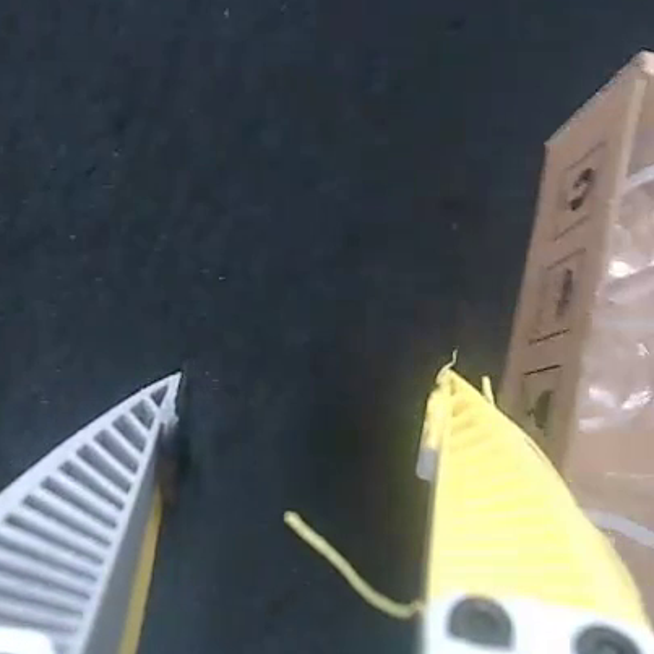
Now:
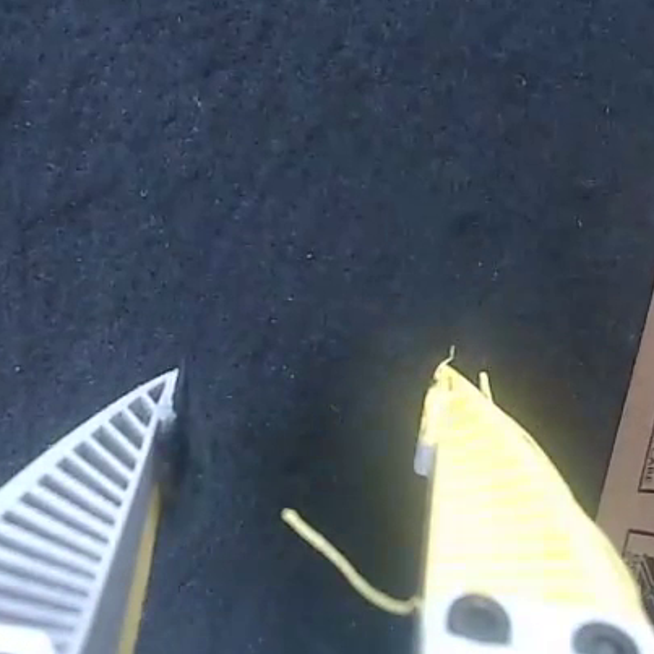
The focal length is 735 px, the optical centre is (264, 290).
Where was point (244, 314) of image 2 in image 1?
[167, 333]
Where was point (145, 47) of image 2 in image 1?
[65, 108]
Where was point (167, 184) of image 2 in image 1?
[94, 227]
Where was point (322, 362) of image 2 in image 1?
[237, 368]
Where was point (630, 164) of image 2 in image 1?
[494, 172]
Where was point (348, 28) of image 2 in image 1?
[241, 74]
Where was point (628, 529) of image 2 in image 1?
hidden
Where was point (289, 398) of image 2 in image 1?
[211, 401]
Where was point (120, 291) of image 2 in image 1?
[60, 323]
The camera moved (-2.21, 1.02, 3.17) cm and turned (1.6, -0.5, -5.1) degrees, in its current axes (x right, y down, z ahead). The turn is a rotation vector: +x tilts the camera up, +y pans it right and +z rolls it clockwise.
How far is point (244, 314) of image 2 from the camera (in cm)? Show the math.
Match in image 1: (167, 333)
Lens distortion: small
With the camera's turn undone = (167, 333) rotated by (-1.6, 0.5, 5.1) degrees = (169, 345)
Disparity in x = 169 - 244 = -75 px
Pixels from centre = 169 - 264 = -95 px
Depth = (focal length × move right - pixels from centre × move ahead) / disparity = (735 × (-2.21) - (-95) × 3.17) / (-75) = (-1624.35 - (-301.15)) / (-75) = -1323.2 / (-75) = 17.6 cm
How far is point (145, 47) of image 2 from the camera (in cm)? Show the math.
Match in image 1: (65, 108)
Lens distortion: small
With the camera's turn undone = (65, 108) rotated by (-1.6, 0.5, 5.1) degrees = (89, 114)
Disparity in y = 114 - 47 = 67 px
Pixels from centre = 114 - 290 = -176 px
Depth = (focal length × move down - pixels from centre × move ahead) / disparity = (735 × 1.02 - (-176) × 3.17) / 67 = (749.7 - (-557.92)) / 67 = 1307.62 / 67 = 19.5 cm
